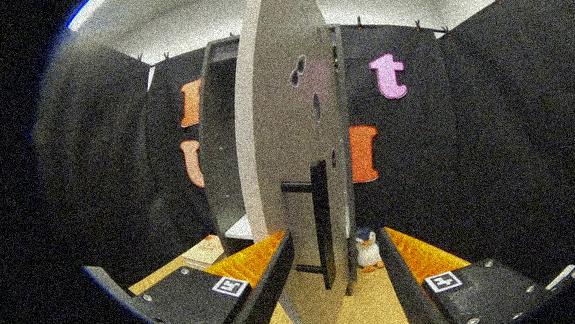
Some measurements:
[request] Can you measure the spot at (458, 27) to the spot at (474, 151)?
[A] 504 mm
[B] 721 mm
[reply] [B]
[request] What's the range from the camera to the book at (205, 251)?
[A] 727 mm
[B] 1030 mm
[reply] [A]
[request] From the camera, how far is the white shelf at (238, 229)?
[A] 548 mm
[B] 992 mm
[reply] [A]
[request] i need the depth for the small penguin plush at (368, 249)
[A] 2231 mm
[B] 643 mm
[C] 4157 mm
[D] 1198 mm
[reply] [B]
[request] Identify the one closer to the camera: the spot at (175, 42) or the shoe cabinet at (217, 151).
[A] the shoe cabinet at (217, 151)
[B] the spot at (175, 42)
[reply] [A]
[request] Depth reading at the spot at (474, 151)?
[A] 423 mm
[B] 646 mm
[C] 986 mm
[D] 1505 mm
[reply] [B]
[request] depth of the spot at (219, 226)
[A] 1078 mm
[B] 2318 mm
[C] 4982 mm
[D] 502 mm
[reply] [D]
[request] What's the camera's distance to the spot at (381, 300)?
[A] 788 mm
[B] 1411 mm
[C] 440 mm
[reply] [C]
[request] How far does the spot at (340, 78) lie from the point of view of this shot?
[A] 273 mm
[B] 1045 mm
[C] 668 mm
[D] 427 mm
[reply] [D]
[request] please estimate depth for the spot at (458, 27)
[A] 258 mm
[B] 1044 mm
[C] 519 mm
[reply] [C]
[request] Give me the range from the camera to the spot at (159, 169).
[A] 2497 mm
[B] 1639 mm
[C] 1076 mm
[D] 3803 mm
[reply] [C]
